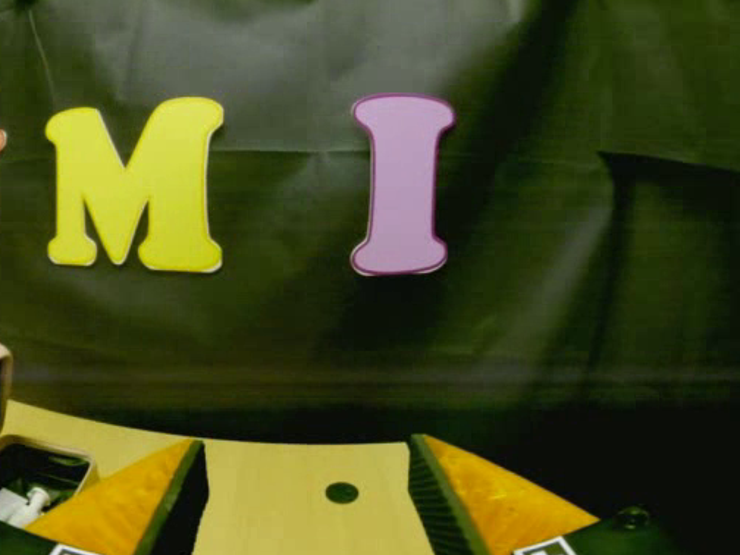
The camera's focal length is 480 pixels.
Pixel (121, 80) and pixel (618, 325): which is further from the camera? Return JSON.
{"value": "pixel (618, 325)"}
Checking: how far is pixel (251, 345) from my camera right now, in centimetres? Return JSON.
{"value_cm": 80.8}
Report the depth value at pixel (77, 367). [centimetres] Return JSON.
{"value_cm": 80.3}
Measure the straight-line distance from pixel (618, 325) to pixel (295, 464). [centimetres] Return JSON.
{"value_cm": 68.5}
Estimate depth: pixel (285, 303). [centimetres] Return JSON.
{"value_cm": 79.5}
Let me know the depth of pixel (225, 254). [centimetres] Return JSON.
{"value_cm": 77.3}
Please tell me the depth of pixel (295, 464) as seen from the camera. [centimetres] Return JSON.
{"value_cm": 78.7}
